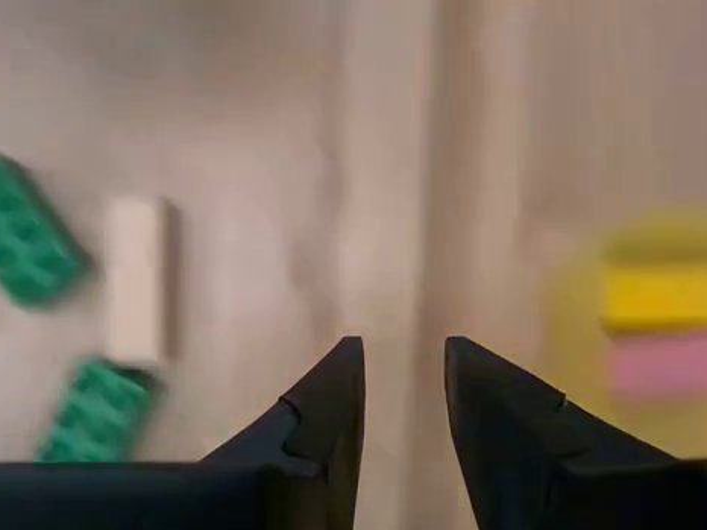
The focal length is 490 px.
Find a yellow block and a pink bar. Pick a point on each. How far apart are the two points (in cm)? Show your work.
Yellow block: pixel (660, 296), depth ≈ 22.4 cm
Pink bar: pixel (680, 363), depth ≈ 22.3 cm
Offset in the image plane ≈ 3.2 cm
Depth offset = 22.4 - 22.3 = 0.1 cm
Total distance = √(offset in the image plane² + depth offset²) = √(3.2² + 0.1²) = 3.2 cm
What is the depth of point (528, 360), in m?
0.224
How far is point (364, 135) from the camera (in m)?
0.227
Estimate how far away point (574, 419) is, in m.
0.068
